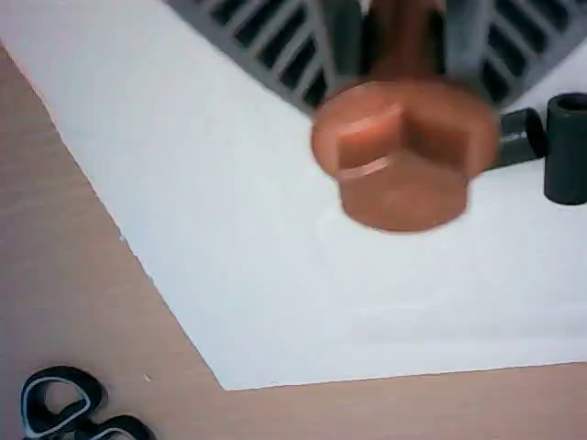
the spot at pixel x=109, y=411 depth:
23.7 cm.
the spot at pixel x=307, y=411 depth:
26.5 cm.
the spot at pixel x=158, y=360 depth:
26.0 cm.
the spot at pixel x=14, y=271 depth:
25.4 cm.
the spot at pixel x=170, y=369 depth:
26.0 cm.
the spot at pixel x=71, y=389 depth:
23.8 cm.
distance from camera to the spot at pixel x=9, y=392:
22.6 cm.
